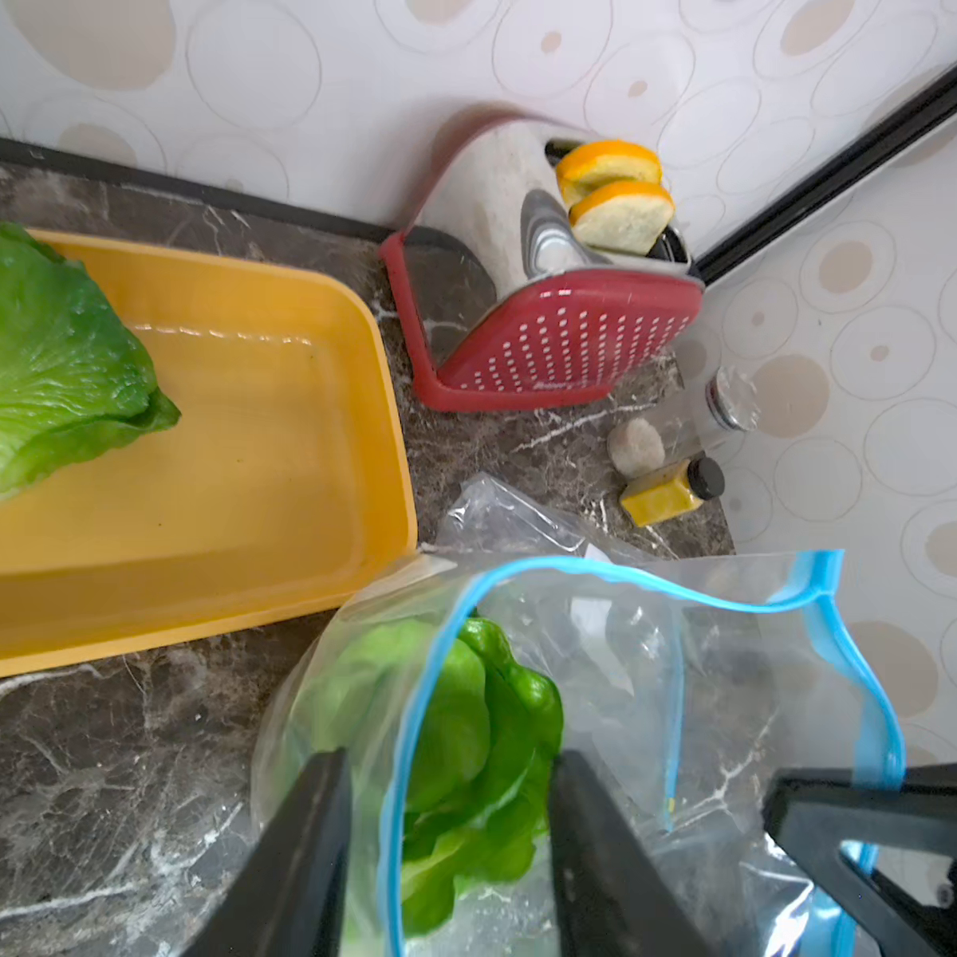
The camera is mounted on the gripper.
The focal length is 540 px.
| the yellow tray located at [222, 335] lateral displacement from the jaws | Left: 185 mm. |
| the yellow tray located at [222, 335] depth along approach from the gripper tips | 386 mm. |
